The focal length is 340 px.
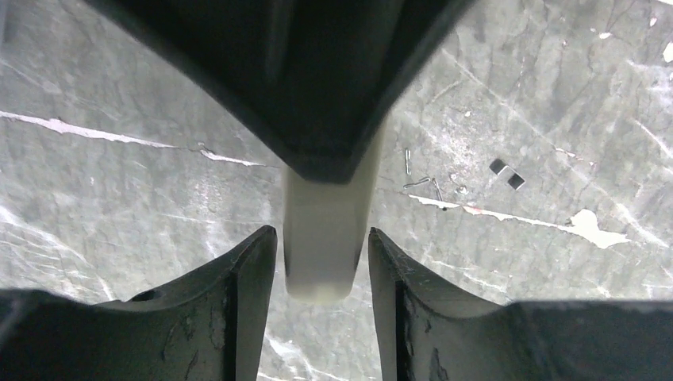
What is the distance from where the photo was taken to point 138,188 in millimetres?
165

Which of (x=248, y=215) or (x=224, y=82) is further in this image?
(x=248, y=215)

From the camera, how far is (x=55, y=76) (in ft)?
0.47

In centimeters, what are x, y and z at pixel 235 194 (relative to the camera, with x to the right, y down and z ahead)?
(-4.8, 0.1, 16.5)

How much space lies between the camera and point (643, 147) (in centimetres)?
15.2

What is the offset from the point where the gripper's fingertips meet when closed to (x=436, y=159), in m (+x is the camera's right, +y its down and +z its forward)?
(0.052, -0.032, 0.007)

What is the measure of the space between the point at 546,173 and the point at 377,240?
0.308 ft

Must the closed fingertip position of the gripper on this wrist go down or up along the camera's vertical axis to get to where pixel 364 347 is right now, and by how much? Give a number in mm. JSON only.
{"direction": "down", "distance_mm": 75}

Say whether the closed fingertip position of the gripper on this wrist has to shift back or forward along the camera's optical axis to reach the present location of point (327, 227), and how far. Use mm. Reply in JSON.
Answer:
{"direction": "back", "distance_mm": 29}

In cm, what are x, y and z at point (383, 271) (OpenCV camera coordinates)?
(1.4, 2.3, 10.0)

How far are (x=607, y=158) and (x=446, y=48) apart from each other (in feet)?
0.30

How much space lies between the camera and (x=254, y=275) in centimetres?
10.9

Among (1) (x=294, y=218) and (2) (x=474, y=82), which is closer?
(1) (x=294, y=218)

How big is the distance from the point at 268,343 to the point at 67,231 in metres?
0.12

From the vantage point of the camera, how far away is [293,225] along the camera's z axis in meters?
0.12

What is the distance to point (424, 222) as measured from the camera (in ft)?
0.56

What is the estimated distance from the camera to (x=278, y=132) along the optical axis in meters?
0.07

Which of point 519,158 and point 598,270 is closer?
point 519,158

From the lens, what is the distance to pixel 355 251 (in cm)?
12.8

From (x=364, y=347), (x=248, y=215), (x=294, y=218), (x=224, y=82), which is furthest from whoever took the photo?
(x=364, y=347)

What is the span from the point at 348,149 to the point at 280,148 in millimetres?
15

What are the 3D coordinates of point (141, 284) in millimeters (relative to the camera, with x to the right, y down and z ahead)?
(-107, 51, 188)

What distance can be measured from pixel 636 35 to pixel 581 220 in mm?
83

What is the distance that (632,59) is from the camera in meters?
0.14

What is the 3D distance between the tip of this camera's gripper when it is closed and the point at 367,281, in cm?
5.2

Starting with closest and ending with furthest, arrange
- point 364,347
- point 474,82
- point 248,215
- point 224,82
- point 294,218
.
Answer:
point 224,82 < point 294,218 < point 474,82 < point 248,215 < point 364,347

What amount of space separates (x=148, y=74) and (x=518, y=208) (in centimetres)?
17.9
